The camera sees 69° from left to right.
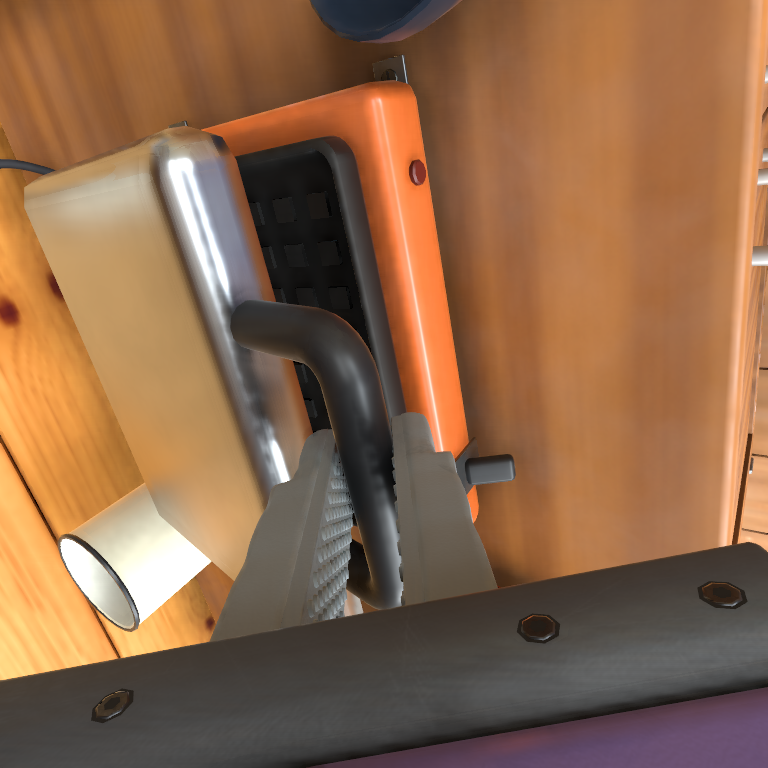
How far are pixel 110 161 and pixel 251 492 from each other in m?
0.120

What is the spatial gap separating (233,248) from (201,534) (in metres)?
0.173

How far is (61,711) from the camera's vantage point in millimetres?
67

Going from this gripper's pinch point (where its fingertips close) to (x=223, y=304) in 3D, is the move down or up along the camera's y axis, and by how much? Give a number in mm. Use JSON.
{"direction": "up", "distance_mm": 48}

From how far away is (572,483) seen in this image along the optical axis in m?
0.287

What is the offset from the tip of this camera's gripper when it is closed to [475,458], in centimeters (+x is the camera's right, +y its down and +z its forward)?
(5.0, 1.4, 9.7)

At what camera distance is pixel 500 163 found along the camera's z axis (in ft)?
0.772

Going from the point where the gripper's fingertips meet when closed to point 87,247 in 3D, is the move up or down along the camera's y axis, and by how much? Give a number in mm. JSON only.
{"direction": "up", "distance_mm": 78}

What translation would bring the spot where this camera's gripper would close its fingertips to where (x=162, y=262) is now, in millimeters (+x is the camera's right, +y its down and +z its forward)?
(-65, -61, -9)

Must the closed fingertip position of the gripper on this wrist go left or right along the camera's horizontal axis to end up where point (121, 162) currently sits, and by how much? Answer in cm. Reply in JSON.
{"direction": "left", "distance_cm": 7.7}

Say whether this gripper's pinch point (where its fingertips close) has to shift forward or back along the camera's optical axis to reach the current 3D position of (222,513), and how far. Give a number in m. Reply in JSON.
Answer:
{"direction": "forward", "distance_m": 0.059}

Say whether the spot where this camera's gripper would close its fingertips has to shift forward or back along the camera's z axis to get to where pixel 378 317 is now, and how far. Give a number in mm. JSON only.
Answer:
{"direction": "forward", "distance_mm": 51}

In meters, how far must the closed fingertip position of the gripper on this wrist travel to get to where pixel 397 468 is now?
0.044

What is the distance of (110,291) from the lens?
228 mm

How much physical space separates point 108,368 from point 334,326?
0.616 ft

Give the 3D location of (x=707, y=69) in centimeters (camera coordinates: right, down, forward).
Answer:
(10.7, -10.4, 18.5)

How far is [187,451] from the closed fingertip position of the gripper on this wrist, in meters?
0.100

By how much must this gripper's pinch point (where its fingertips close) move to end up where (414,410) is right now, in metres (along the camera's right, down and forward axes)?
(0.018, -0.011, 0.078)

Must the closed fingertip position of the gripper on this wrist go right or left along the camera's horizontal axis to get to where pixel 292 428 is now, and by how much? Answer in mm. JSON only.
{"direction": "left", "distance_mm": 28}

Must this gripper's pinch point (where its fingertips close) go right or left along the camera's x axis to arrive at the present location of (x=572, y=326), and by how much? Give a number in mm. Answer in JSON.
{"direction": "right", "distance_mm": 88}
